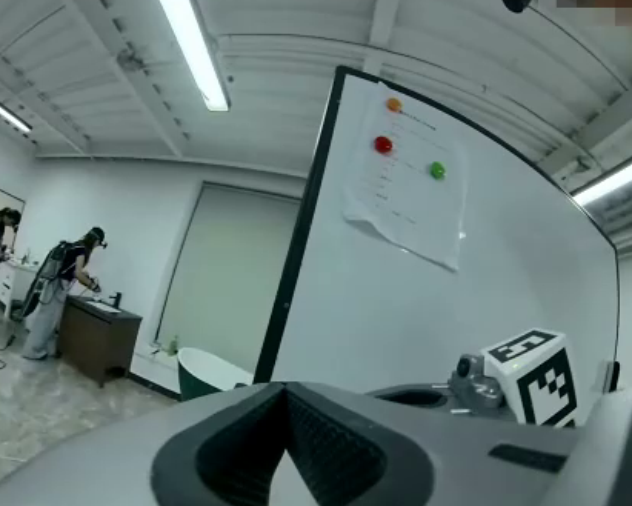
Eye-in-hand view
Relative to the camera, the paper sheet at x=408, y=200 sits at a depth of 34.3 cm.
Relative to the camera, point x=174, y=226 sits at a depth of 246.1 cm.
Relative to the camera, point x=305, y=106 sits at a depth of 183.0 cm.
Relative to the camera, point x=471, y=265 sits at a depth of 34.2 cm.
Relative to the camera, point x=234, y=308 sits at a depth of 235.7 cm.
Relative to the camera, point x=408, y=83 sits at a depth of 143.4 cm.
